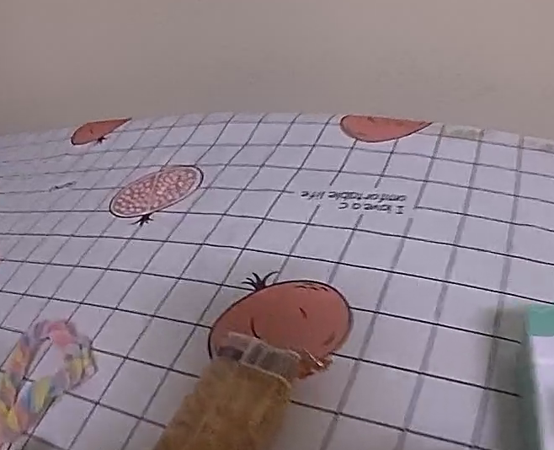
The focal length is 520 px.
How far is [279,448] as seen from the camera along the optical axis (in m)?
0.197

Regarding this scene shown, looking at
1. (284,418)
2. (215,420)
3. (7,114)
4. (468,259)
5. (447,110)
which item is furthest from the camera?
(7,114)

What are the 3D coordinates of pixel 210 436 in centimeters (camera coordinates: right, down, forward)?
(-2.6, 7.7, 18.1)

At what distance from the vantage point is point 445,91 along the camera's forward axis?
1.247 ft

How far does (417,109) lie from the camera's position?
396 millimetres

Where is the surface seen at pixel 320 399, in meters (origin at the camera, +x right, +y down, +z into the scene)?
(0.018, 0.074, 0.212)

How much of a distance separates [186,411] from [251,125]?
284 mm

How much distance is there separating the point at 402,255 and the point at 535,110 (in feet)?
0.601

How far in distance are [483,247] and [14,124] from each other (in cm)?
60.2

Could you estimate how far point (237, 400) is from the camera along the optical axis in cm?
19.0

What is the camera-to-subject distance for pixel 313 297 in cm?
26.2

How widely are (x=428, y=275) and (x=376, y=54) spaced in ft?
0.693

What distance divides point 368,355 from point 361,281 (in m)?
0.049

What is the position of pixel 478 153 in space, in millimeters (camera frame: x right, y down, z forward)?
(137, -55, 341)

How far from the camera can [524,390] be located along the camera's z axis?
0.582 ft

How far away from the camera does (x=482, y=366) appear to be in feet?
0.683

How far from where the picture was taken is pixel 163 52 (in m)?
0.476

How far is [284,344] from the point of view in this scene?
9.51 inches

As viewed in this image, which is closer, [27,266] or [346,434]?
[346,434]

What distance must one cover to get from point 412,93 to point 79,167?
29.5 cm

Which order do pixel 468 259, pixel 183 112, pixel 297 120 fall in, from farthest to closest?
pixel 183 112
pixel 297 120
pixel 468 259

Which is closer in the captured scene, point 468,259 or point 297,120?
point 468,259

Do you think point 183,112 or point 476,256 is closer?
point 476,256
